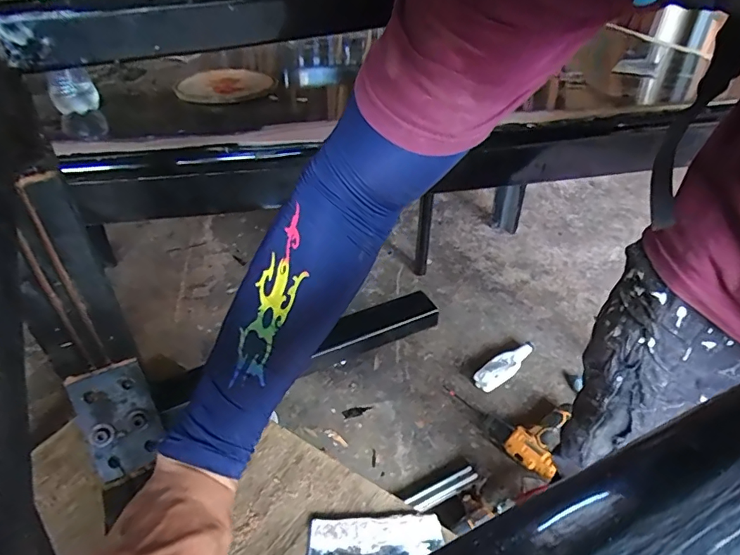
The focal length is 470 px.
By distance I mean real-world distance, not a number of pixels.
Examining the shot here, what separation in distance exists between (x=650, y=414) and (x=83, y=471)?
23.18 inches

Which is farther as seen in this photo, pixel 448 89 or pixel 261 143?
pixel 261 143

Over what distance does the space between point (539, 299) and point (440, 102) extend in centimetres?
129.8

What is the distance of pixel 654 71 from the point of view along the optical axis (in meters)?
0.836

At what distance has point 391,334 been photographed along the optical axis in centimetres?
59.6

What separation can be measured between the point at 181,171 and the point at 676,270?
54.3cm

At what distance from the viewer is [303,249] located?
1.111 feet

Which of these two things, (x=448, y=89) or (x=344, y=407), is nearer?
(x=448, y=89)

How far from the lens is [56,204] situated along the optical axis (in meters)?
0.336

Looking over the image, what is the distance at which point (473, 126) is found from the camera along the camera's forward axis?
0.286 metres

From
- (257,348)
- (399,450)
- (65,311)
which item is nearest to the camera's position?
(257,348)

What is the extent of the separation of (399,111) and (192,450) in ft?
0.866

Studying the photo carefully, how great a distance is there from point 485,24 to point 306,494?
1.409 ft

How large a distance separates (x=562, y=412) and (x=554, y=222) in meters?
0.969

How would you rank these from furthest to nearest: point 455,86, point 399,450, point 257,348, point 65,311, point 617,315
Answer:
point 399,450 > point 617,315 > point 65,311 > point 257,348 > point 455,86

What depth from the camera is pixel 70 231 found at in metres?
0.355

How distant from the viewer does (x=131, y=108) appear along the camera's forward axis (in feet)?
2.187

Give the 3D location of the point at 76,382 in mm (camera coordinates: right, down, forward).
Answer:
(-277, 99, 442)

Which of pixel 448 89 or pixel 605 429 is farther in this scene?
pixel 605 429

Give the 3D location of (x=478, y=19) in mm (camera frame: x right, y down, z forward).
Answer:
(56, -132, 240)

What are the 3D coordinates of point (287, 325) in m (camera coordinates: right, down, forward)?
(-0.061, 0.035, 0.343)

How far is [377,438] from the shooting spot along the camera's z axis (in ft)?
3.495

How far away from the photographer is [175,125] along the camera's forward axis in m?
0.597
